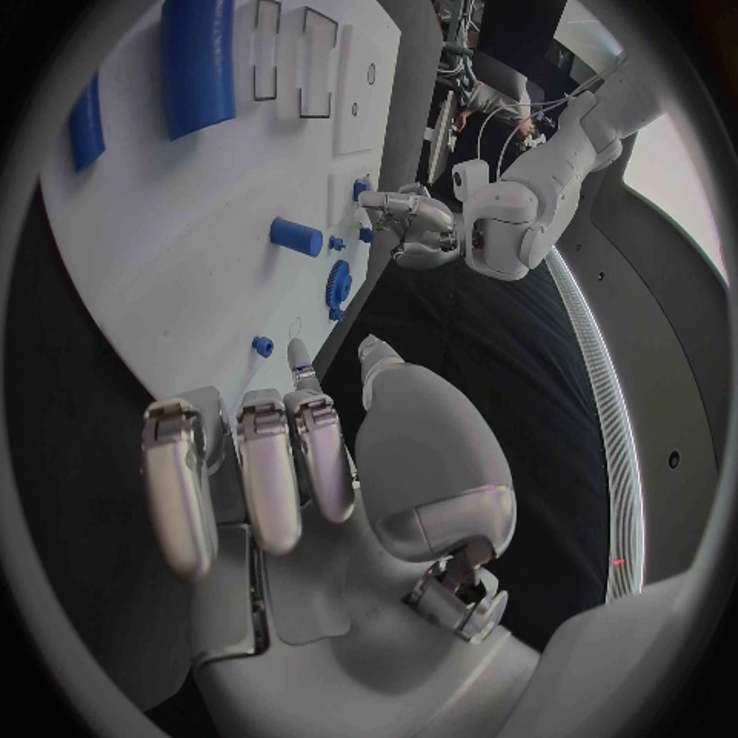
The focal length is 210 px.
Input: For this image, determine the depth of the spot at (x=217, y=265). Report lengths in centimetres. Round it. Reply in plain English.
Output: That's 10 centimeters.
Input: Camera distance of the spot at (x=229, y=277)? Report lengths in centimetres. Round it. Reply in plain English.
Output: Roughly 11 centimeters.
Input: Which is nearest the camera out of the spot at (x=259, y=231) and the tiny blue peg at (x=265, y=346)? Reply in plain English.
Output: The spot at (x=259, y=231), I think.
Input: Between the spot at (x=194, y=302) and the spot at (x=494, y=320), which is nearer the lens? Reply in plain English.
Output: The spot at (x=194, y=302), it seems.
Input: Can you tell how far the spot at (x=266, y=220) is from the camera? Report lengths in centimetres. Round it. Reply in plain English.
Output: Looks like 12 centimeters.
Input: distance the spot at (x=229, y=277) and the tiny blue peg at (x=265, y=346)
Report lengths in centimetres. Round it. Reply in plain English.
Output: approx 5 centimeters
